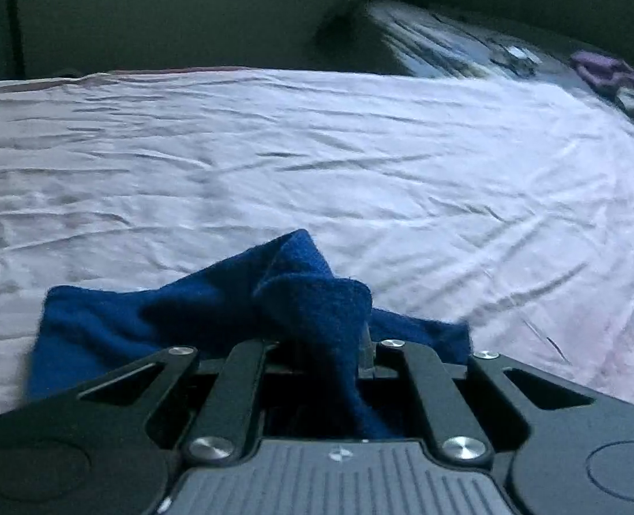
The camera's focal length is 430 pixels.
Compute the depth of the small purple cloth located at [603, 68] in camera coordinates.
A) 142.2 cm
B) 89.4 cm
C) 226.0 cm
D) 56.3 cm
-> B
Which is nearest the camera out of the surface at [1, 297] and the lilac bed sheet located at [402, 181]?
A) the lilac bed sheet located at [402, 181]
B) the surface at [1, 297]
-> B
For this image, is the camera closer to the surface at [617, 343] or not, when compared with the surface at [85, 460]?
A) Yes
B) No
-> B
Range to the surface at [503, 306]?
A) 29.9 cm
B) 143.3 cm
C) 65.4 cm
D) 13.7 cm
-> A
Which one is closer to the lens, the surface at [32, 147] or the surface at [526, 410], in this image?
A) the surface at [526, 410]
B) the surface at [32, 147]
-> A
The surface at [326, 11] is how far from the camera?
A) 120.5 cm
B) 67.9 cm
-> A
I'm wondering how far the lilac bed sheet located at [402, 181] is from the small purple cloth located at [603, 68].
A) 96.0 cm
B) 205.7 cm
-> A
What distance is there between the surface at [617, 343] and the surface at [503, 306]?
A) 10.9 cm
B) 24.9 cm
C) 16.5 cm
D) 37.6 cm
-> A
